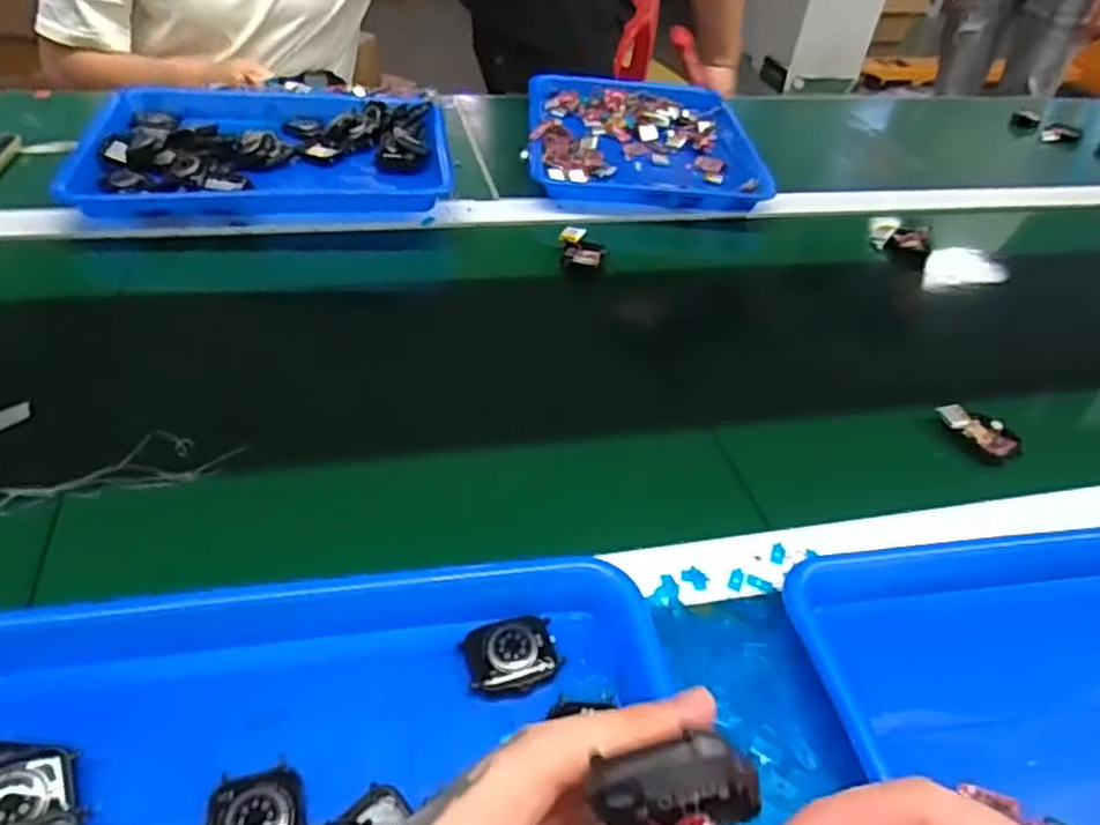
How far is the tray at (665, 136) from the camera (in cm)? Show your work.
Opposite edges: (526, 160), (771, 173)
True size ≈ 27.9 cm
Size in the image = √((771 - 526)² + (173 - 160)²) = 245 px
Focal length ≈ 780 px
Distance = focal length · true size / size in the image = 780 · 27.9 / 245 = 88.8 cm
